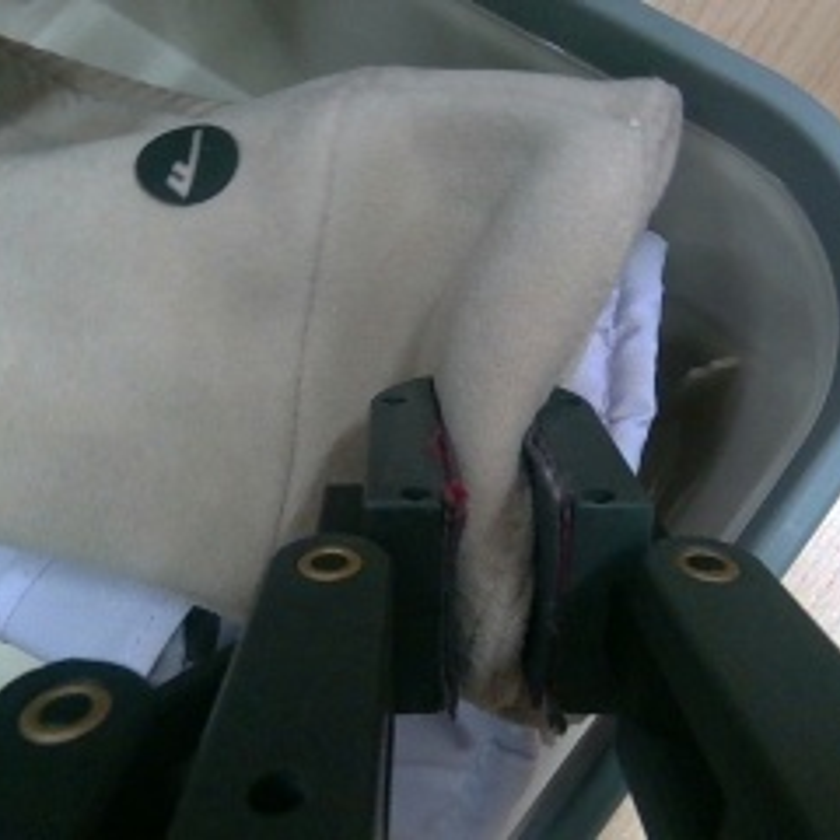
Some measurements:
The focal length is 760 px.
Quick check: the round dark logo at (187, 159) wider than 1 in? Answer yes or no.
No.
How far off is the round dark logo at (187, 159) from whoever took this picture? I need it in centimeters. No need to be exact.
10 cm.
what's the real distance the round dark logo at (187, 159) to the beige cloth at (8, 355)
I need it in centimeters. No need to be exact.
3 cm.
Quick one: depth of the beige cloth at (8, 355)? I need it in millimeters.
97 mm.
